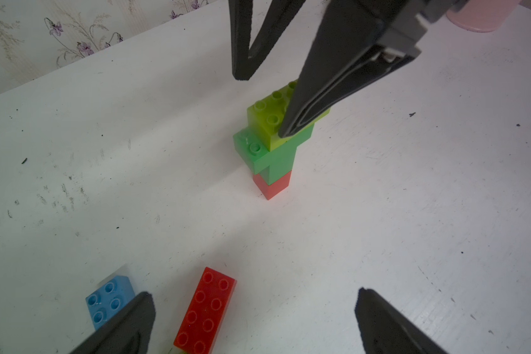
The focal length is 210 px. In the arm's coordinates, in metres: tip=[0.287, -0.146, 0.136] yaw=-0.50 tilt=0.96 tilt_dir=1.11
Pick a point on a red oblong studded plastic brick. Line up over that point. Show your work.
Red oblong studded plastic brick: pixel (197, 334)
Going straight down, the gripper lands at: (265, 302)
Offset right in the picture ~ -0.058 m
Offset up in the picture ~ -0.023 m
Picture right, in the arm's axes = (cos(yaw), sin(yaw)) = (cos(-0.50), sin(-0.50)) = (0.878, -0.479)
Picture up, in the arm's axes = (-sin(yaw), cos(yaw)) = (0.479, 0.878)
Move = offset right * picture right + offset up * picture up = -0.058 * (0.878, -0.479) + (-0.023) * (0.479, 0.878) = (-0.062, 0.008) m
Target = tip + move = (0.287, -0.146) + (-0.062, 0.008) = (0.225, -0.138) m
Length of the move = sqrt((-0.062)**2 + 0.008**2) = 0.063 m
Lined up already (within 0.02 m)? 0.063 >= 0.02, so no
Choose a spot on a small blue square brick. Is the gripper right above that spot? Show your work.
Small blue square brick: pixel (114, 295)
Going straight down, the gripper lands at: (265, 302)
Offset right in the picture ~ -0.142 m
Offset up in the picture ~ 0.006 m
Picture right, in the arm's axes = (cos(yaw), sin(yaw)) = (cos(-0.50), sin(-0.50)) = (0.878, -0.479)
Picture up, in the arm's axes = (-sin(yaw), cos(yaw)) = (0.479, 0.878)
Move = offset right * picture right + offset up * picture up = -0.142 * (0.878, -0.479) + 0.006 * (0.479, 0.878) = (-0.122, 0.073) m
Target = tip + move = (0.287, -0.146) + (-0.122, 0.073) = (0.165, -0.073) m
Length of the move = sqrt((-0.122)**2 + 0.073**2) = 0.142 m
Lined up (within 0.02 m)? 0.142 >= 0.02, so no
